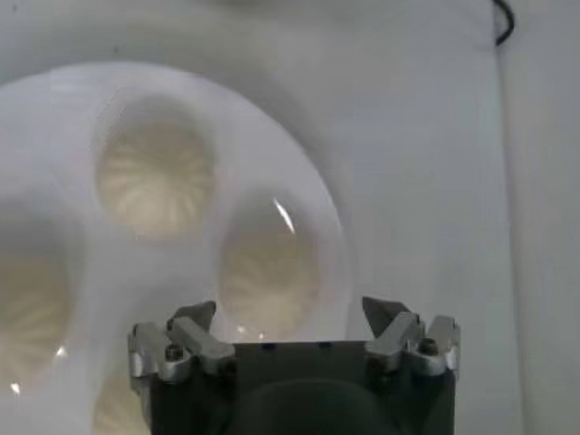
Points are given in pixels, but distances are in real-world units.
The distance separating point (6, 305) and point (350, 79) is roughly 13.1 in.
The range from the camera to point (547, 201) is 15.8 in.
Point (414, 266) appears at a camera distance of 14.9 in.
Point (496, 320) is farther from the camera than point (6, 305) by 6.3 in.
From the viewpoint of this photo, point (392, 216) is 14.8 in away.
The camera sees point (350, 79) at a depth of 14.6 in.
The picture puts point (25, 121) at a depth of 10.0 in.
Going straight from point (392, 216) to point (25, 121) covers 12.1 in.
